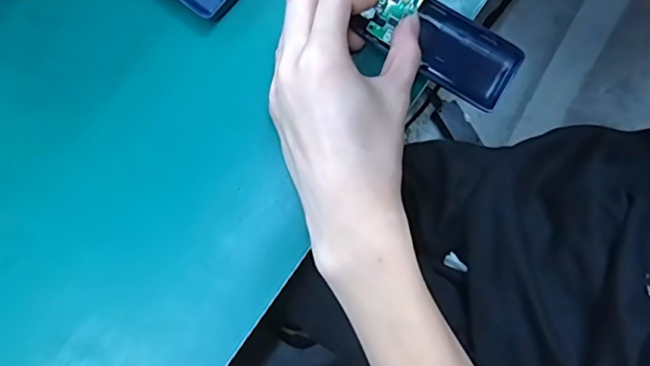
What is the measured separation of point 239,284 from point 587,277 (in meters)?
0.265

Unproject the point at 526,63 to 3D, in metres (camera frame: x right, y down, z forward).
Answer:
(0.437, -0.262, 1.087)

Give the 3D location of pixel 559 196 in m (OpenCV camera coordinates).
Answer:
(0.187, 0.010, 0.408)

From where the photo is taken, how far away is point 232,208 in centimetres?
29.3

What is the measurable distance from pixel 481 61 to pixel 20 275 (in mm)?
289

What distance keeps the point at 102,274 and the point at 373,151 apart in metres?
0.163

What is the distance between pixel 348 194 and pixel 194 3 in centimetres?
15.2

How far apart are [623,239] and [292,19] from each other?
0.293 m

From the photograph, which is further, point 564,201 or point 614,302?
point 564,201

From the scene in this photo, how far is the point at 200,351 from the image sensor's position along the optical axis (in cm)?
28.0

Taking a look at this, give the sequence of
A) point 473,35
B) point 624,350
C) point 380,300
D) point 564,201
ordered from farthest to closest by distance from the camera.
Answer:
1. point 564,201
2. point 624,350
3. point 473,35
4. point 380,300

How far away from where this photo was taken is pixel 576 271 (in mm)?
394

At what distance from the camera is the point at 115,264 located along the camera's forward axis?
0.941 ft

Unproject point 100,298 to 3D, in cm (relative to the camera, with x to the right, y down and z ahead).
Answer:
(-12.1, 6.1, 28.4)

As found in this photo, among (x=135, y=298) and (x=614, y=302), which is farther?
(x=614, y=302)

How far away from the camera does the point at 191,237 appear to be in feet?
0.953

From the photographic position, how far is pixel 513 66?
11.90 inches

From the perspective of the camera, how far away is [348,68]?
9.63 inches

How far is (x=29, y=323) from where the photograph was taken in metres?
0.281

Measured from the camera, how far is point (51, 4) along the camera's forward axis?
11.82 inches

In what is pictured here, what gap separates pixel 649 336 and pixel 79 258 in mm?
347

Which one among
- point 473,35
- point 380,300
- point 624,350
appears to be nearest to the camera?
point 380,300

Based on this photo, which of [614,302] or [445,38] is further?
[614,302]
